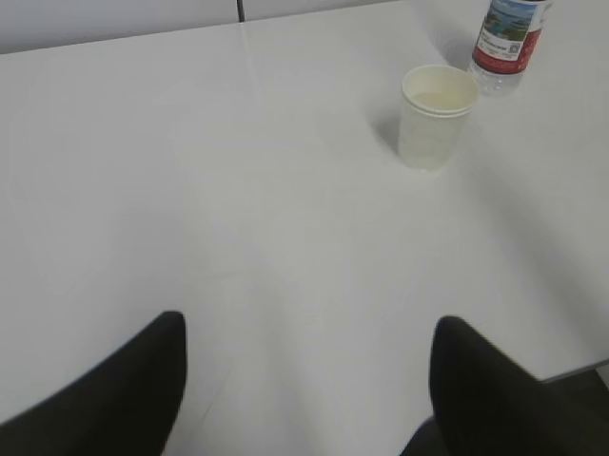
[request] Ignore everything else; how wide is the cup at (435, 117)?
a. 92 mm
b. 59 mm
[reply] b
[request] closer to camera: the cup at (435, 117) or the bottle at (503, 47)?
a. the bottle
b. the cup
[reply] b
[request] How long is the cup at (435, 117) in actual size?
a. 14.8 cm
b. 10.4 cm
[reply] b
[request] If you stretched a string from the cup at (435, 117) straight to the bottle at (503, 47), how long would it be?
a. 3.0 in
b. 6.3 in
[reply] b
